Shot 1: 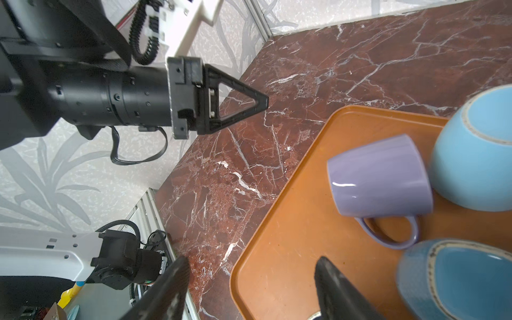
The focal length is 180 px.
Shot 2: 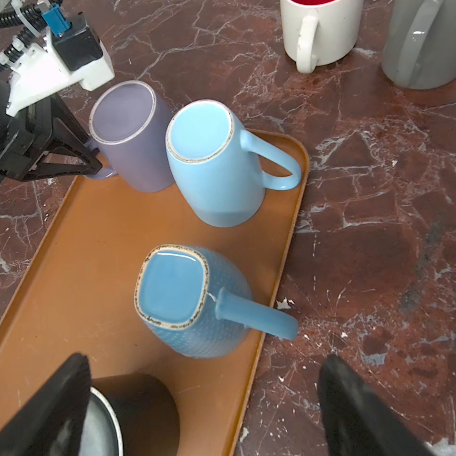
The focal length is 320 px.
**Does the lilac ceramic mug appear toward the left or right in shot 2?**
left

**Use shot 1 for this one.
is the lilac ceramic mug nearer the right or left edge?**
right

